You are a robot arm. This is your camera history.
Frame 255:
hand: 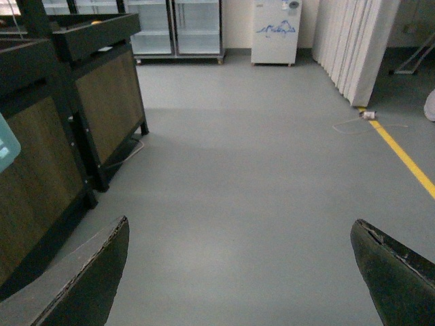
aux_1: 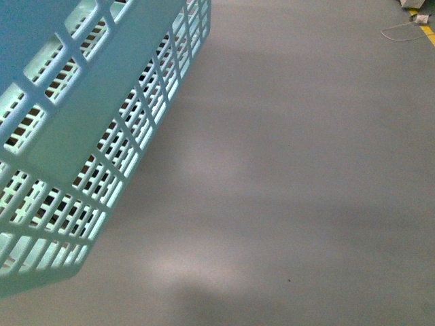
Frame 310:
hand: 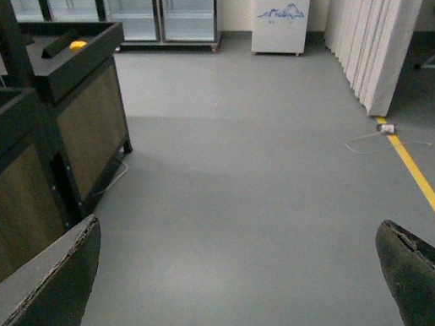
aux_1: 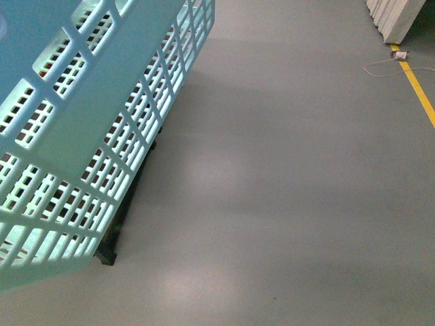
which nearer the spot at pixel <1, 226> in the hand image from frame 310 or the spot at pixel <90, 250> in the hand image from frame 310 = the spot at pixel <90, 250> in the hand image from frame 310
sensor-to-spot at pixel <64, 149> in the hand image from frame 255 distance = 107.2 centimetres
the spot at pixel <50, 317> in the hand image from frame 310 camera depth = 7.4 centimetres
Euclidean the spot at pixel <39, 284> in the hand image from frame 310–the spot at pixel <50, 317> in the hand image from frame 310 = 1.0 centimetres
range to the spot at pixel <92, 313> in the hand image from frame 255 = 7.6 centimetres
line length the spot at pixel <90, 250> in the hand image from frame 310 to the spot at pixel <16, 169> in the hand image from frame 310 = 97.7 centimetres
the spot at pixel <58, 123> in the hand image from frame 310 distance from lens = 110.2 centimetres
